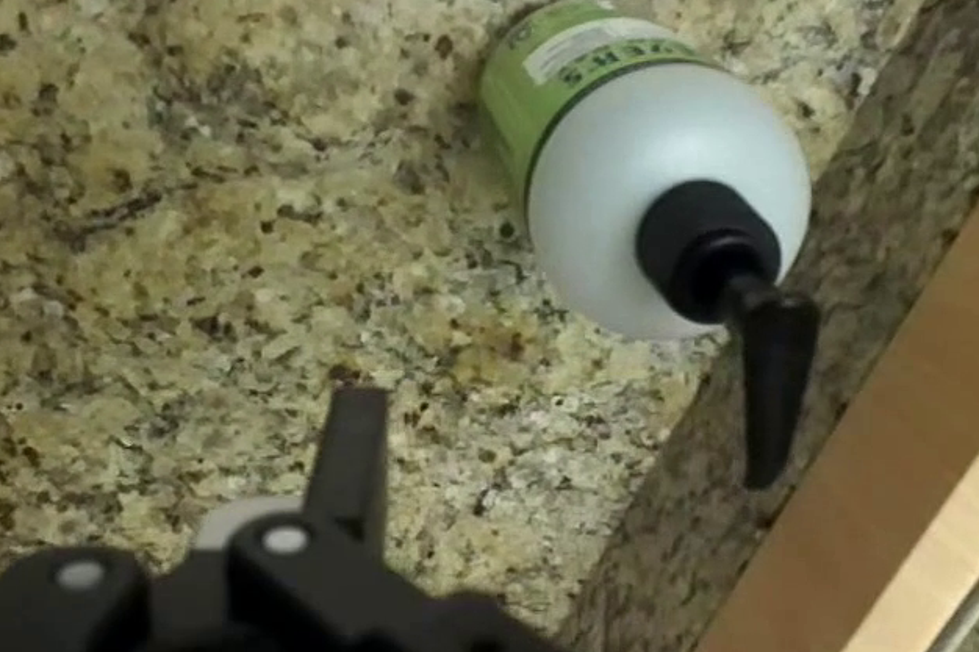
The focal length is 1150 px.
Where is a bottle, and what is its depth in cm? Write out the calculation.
Location: (646, 146)
Endpoints: (582, 315), (781, 116)
Apparent span = √((781 − 582)² + (315 − 116)²) = 281 px
Actual span ≈ 6.4 cm
Depth = focal length × actual span / apparent span = 1150 × 6.4 / 281 = 26.2 cm
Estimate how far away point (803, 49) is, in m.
0.373
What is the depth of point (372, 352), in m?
0.398
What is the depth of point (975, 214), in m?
0.313
